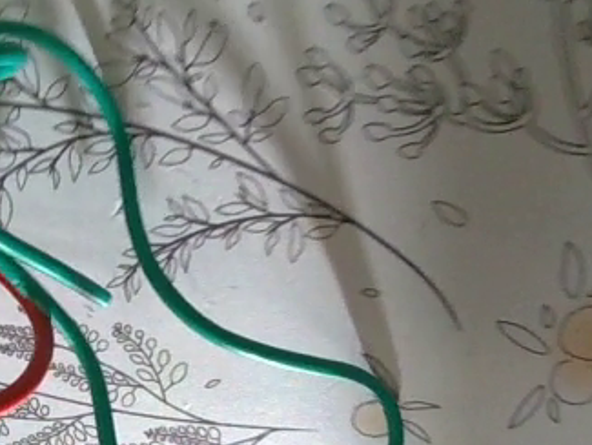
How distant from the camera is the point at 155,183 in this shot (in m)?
0.124

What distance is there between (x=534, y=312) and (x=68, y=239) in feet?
0.279

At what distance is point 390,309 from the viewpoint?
0.434 feet

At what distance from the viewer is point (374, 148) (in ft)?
0.409

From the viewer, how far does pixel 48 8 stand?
11.5 centimetres

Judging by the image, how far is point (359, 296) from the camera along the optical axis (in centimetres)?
13.1

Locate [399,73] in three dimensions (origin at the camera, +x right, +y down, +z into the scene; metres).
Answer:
(0.017, -0.025, 0.121)

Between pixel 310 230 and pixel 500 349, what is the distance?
0.041 metres

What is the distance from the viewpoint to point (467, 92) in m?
0.123

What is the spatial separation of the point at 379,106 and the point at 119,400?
73 mm

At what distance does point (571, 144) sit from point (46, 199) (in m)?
0.091

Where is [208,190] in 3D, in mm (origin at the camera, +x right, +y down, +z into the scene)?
(-16, -6, 125)

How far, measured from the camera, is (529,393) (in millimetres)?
138

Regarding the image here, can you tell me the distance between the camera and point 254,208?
0.126 m

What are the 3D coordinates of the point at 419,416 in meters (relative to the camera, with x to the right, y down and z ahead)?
(0.023, 0.037, 0.138)

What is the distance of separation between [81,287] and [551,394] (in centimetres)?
8.9

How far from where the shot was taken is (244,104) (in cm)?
12.1
